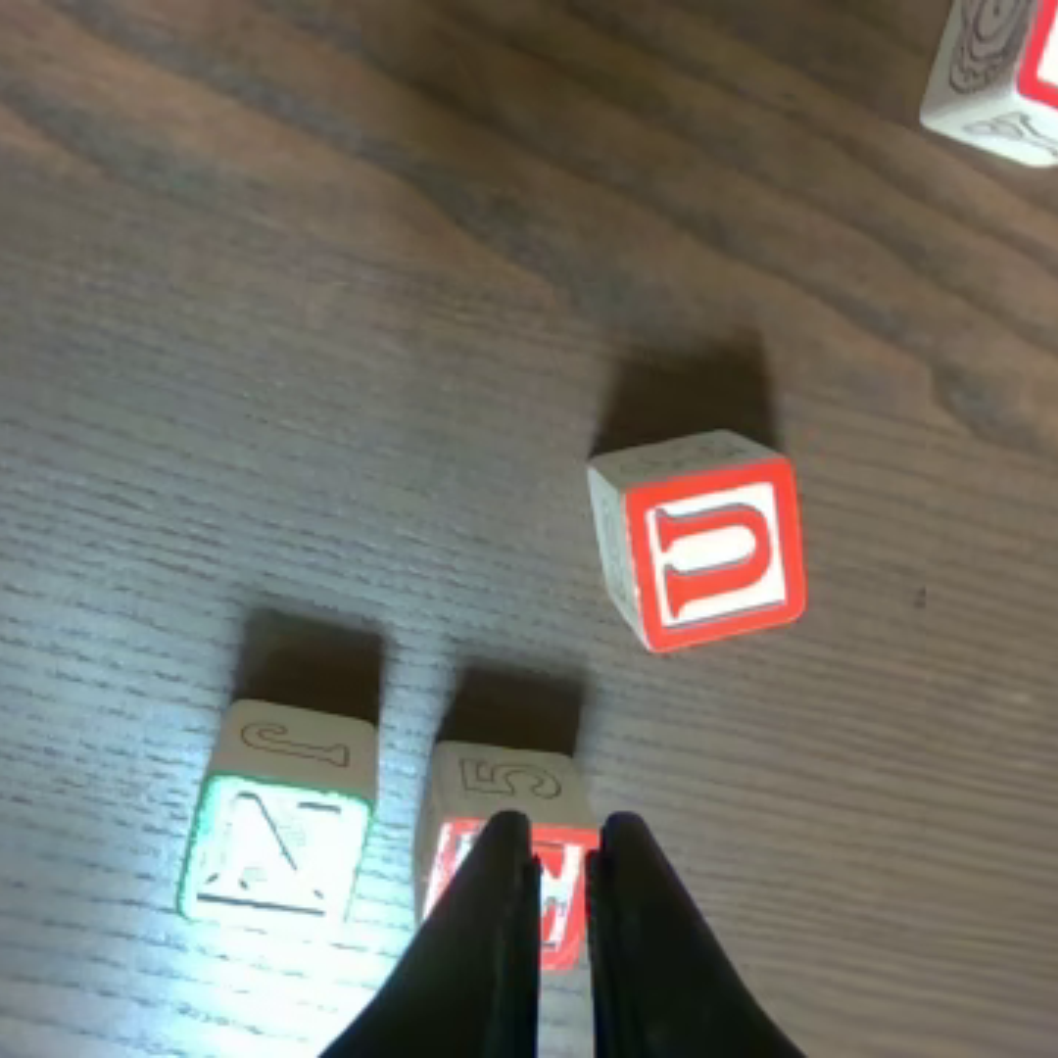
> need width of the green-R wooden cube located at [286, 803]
2.9 cm.
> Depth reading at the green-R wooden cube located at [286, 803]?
16.2 cm.
